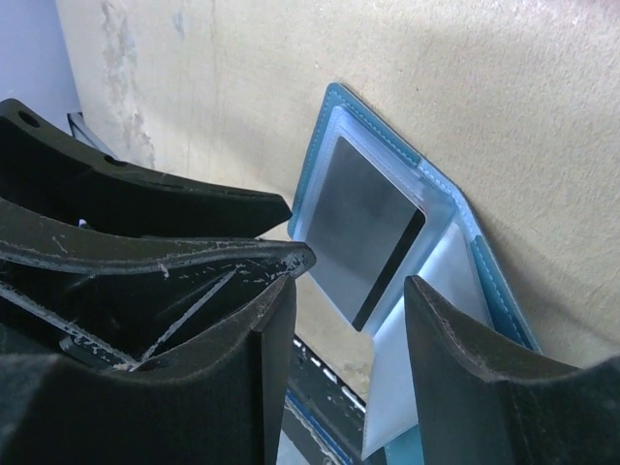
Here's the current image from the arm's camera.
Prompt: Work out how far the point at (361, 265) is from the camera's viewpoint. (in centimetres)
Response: 20.0 cm.

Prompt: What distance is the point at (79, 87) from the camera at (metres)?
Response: Close to 0.570 m.

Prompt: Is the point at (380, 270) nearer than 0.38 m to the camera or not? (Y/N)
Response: Y

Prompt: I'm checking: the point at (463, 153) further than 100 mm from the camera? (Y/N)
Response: Y

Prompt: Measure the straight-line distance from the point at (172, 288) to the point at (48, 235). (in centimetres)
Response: I get 4.4 cm.

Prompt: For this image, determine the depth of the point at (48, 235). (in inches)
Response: Close to 5.2 in.

